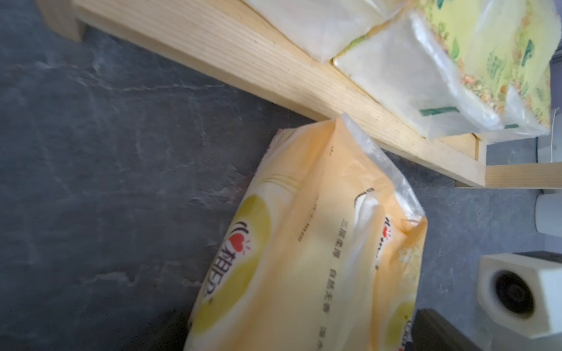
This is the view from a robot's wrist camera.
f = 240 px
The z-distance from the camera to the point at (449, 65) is 0.10 m.
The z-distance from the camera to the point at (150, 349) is 0.08 m.
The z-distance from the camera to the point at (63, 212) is 0.08 m.
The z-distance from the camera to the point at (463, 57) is 0.10 m.
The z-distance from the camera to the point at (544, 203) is 0.41 m.
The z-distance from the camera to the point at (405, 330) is 0.09 m.
